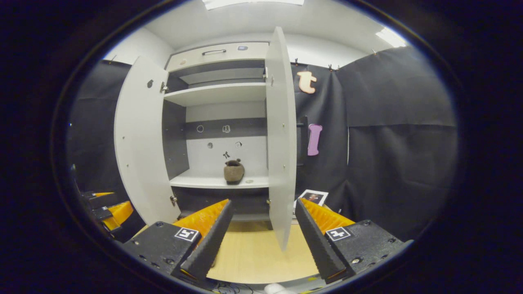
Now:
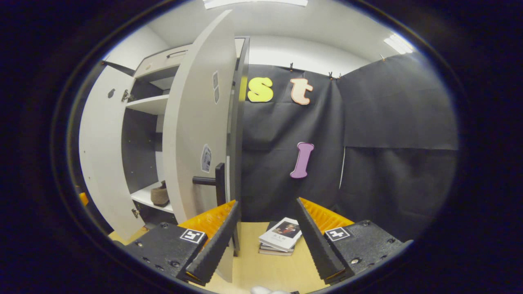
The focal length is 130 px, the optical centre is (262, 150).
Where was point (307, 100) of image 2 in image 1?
[313, 89]
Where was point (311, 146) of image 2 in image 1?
[320, 127]
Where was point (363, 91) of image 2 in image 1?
[359, 80]
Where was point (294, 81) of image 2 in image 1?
[300, 74]
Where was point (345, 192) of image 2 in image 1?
[353, 166]
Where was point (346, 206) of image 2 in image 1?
[355, 178]
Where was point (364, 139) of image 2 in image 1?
[363, 120]
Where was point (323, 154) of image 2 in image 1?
[331, 134]
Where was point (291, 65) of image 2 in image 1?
[296, 60]
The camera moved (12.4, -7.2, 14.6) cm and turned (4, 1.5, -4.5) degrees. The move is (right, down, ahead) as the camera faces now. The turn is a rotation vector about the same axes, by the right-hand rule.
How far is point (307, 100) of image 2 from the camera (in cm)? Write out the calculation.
In image 1: (313, 89)
Lens distortion: too large to triangulate
Depth ≈ 87.7 cm
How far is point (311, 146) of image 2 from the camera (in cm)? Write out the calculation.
In image 1: (320, 127)
Lens distortion: too large to triangulate
Depth ≈ 87.5 cm
